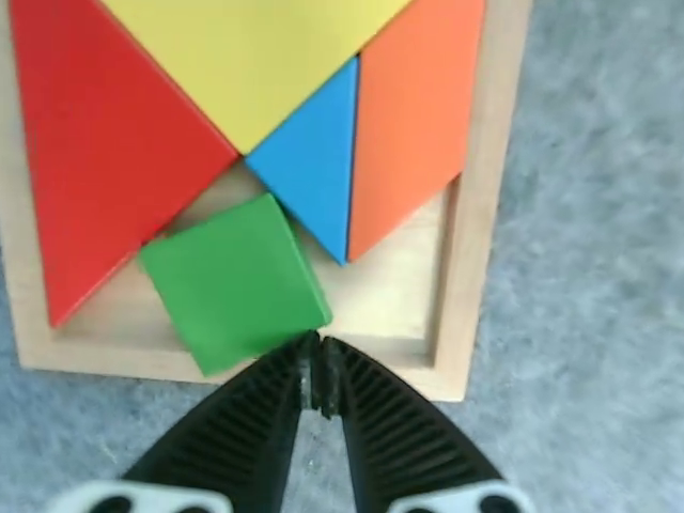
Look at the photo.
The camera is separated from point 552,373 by 0.136 m.
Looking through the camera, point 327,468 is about 0.147 m away.
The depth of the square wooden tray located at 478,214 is 0.115 m.
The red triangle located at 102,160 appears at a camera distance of 0.110 m.
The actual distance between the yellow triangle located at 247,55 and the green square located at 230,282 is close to 0.052 m.
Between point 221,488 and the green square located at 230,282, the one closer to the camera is point 221,488.
